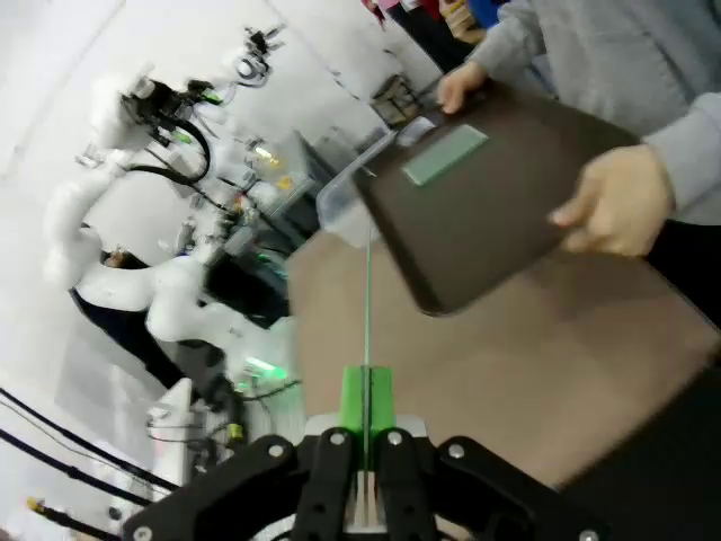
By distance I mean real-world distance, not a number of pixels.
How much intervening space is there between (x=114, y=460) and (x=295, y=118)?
9.595 feet

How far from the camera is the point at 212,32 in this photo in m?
2.426

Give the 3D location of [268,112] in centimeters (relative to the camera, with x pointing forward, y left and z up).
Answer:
(298.4, 73.0, 133.9)

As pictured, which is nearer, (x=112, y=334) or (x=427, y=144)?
(x=427, y=144)

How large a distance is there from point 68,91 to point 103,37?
1.773ft

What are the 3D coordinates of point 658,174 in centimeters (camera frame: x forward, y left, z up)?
(25.7, -24.3, 8.6)

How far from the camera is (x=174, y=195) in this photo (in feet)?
10.476

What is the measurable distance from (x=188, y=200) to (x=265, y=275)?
1.477 metres

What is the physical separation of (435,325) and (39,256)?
3299 millimetres

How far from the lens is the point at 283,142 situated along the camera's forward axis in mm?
2580

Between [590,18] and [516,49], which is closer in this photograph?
[590,18]

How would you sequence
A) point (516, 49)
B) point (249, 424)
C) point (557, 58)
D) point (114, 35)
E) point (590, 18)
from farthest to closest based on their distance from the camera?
point (114, 35) > point (249, 424) > point (516, 49) > point (557, 58) > point (590, 18)

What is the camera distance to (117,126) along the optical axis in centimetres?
66.1

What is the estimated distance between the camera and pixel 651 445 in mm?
314

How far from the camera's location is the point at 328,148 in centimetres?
310.8

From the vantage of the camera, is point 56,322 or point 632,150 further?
point 56,322

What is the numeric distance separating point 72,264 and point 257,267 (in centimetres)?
140.5

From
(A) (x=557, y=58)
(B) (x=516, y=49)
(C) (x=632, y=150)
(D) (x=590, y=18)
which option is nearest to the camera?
(C) (x=632, y=150)

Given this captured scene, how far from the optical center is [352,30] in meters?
2.704

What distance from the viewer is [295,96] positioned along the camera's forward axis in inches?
116.97

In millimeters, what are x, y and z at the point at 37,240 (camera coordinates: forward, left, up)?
(2561, 2659, 322)

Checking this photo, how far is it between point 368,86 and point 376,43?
1.197 feet

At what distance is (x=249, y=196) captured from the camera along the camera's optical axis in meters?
1.975
